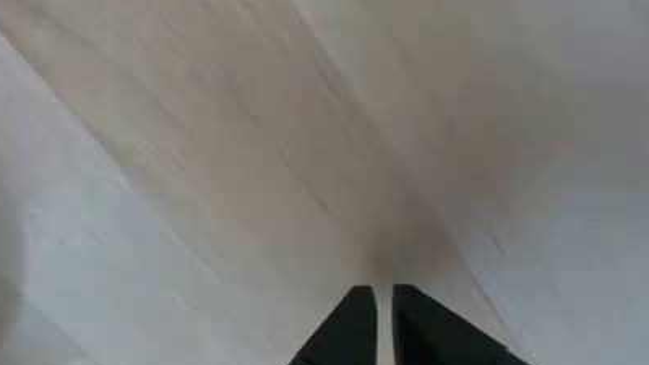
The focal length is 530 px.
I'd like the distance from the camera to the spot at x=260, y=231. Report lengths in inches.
4.4 in
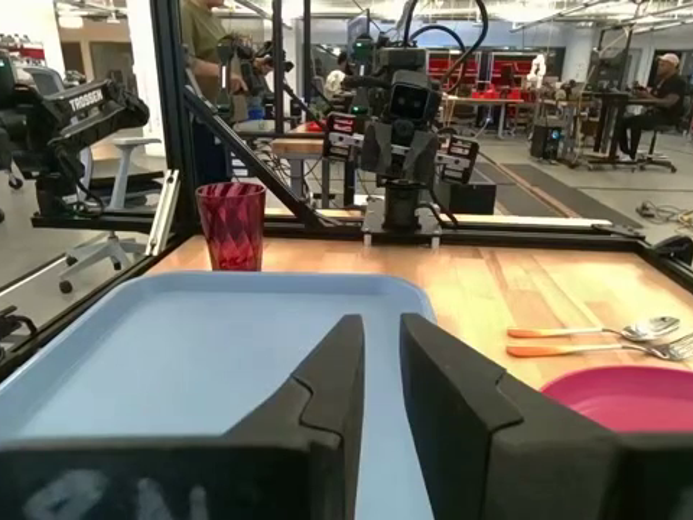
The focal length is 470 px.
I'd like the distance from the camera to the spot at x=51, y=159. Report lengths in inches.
33.2 in
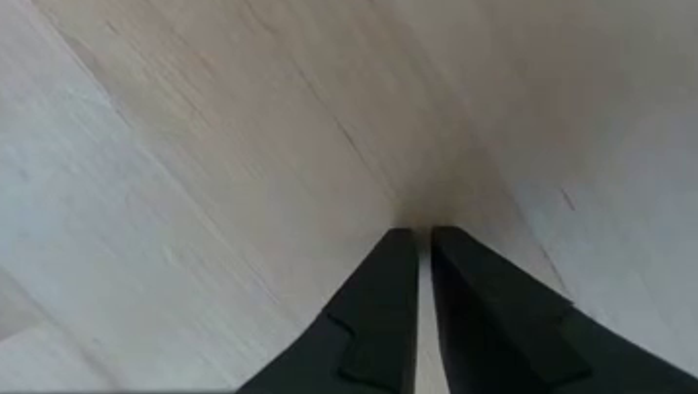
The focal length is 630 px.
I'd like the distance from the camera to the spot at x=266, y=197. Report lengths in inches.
4.3 in
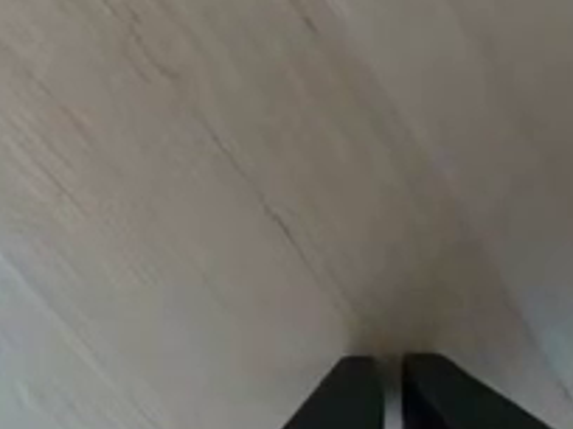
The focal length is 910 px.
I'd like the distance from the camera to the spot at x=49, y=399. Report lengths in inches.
4.6 in
